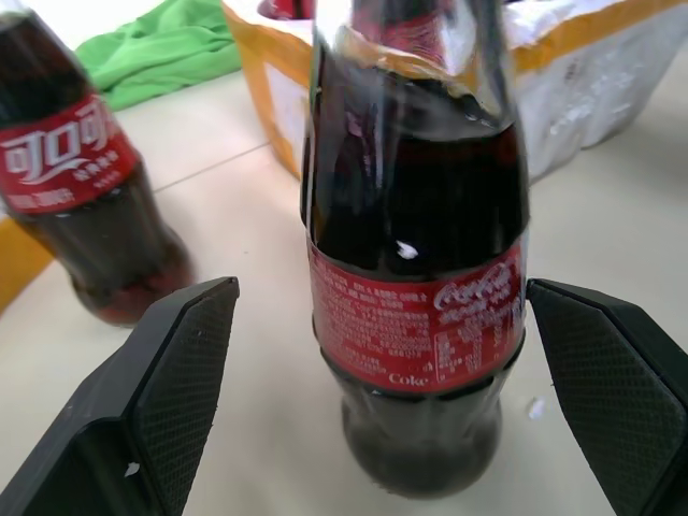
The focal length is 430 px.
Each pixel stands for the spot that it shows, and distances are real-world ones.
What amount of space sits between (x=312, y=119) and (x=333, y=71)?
0.011 m

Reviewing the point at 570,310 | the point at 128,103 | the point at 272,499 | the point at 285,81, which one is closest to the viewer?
the point at 570,310

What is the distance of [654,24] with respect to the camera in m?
0.228

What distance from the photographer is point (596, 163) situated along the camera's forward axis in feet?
0.896

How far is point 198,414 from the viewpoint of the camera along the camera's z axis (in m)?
0.077

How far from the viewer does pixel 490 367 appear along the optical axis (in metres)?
0.093

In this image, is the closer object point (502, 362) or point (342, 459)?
point (502, 362)

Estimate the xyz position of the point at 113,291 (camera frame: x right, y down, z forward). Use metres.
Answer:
(-0.106, 0.014, 0.196)

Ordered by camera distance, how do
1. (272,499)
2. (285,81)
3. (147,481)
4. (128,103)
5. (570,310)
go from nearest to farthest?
(147,481), (570,310), (272,499), (285,81), (128,103)

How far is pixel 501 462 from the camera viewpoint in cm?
14.9

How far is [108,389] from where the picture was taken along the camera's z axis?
6.0 cm

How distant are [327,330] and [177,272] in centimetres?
14.5

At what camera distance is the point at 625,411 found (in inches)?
2.68

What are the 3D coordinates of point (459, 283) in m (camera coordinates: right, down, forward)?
(0.022, 0.004, 0.080)

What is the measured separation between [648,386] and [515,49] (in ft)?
0.531

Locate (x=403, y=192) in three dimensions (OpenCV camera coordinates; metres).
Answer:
(0.011, -0.012, 0.073)

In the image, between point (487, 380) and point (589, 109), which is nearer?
point (487, 380)

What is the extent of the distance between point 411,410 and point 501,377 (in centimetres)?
2.4

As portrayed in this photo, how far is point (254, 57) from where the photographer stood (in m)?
0.241

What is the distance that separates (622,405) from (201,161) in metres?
0.309

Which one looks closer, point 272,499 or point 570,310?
point 570,310

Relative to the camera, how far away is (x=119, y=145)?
0.168 meters
